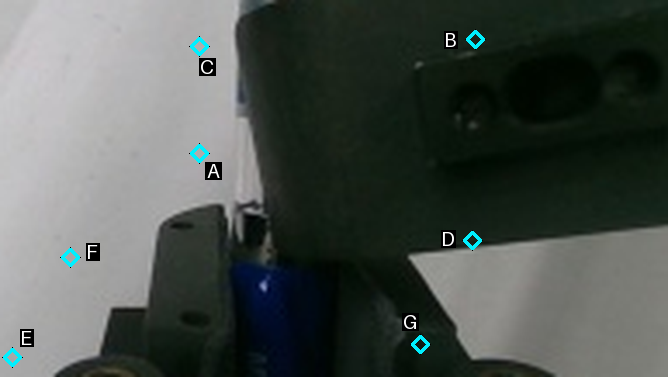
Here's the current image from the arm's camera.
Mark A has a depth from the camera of 0.206 m.
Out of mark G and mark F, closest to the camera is mark G.
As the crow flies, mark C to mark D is 0.167 m.
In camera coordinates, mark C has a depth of 0.219 m.
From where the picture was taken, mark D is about 0.066 m away.
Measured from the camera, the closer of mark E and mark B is mark B.
